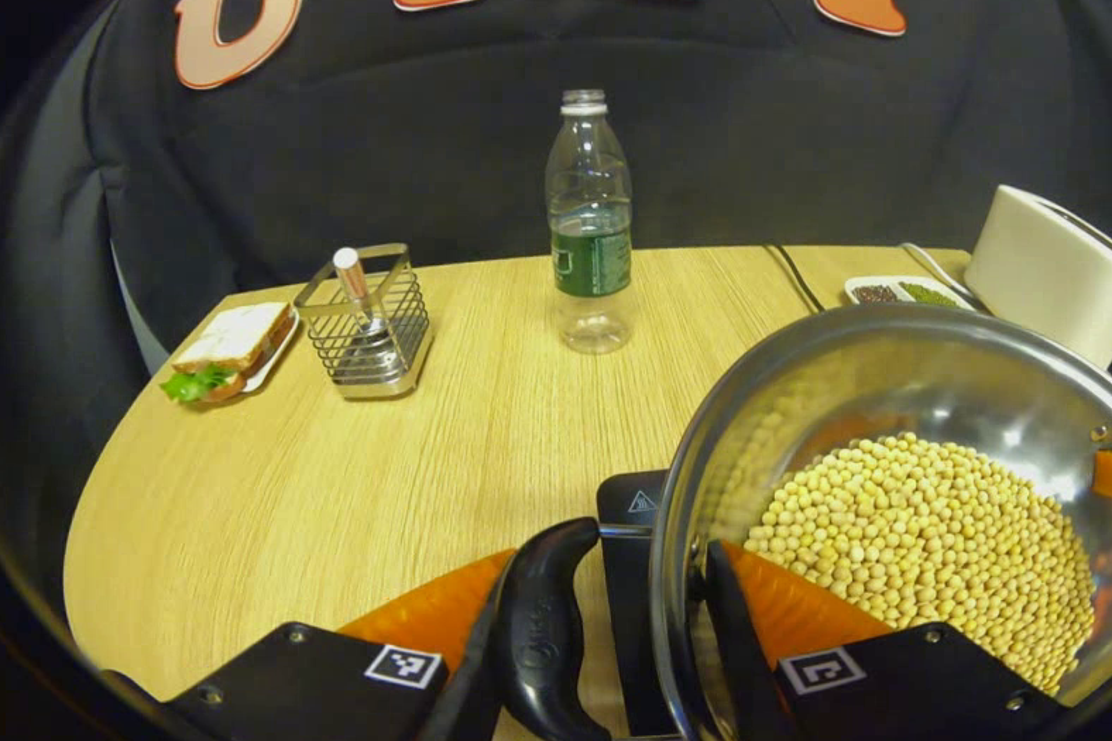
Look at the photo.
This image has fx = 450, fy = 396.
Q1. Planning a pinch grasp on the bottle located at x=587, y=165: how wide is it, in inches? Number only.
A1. 2.3

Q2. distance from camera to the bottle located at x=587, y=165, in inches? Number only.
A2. 11.4

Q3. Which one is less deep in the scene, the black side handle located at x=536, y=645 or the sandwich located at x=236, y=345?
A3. black side handle

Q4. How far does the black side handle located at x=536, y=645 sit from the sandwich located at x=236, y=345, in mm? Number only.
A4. 434

